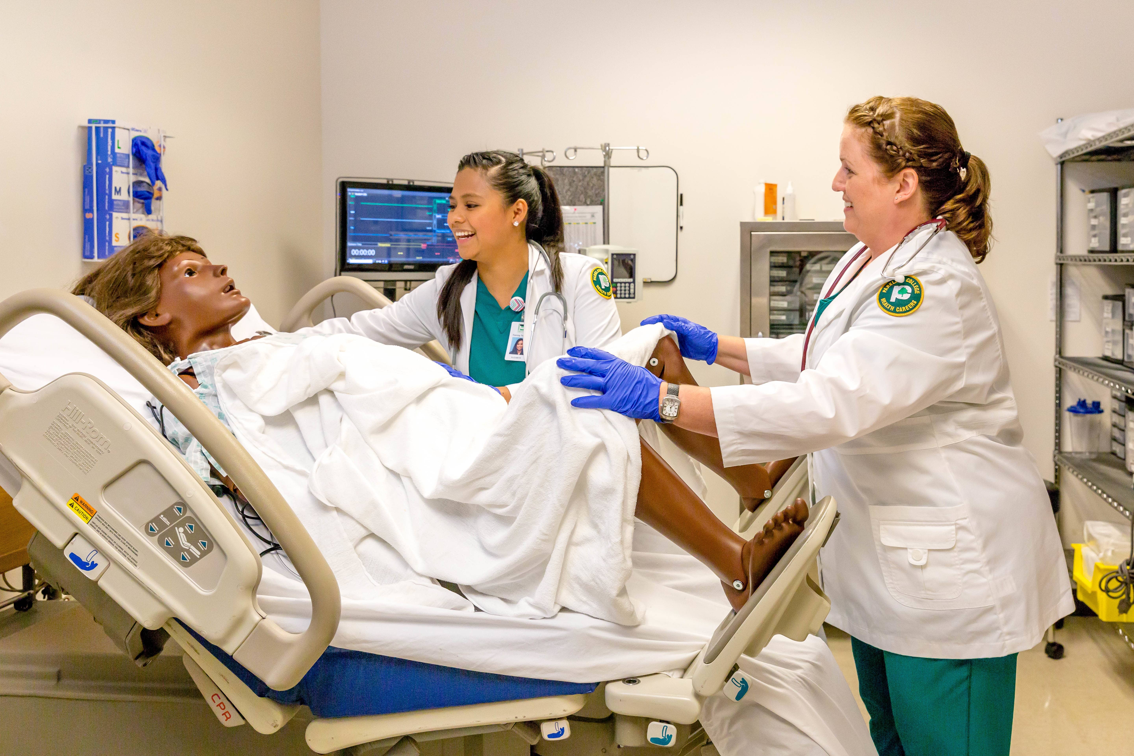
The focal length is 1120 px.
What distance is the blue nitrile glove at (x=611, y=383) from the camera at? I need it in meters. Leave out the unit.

1.751

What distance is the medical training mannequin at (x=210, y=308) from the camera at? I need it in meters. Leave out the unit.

2.264

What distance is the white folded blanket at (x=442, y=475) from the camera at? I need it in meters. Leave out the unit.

1.796

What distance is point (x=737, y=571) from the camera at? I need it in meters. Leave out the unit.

1.752

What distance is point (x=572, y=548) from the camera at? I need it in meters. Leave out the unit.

1.749

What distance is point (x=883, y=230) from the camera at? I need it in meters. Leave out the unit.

1.970

